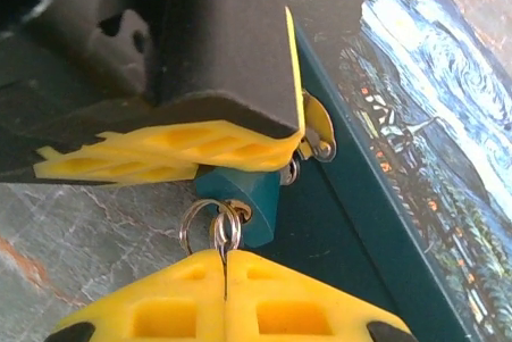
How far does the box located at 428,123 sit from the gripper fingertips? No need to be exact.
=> about 9 cm
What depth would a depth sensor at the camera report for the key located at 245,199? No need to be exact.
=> about 10 cm
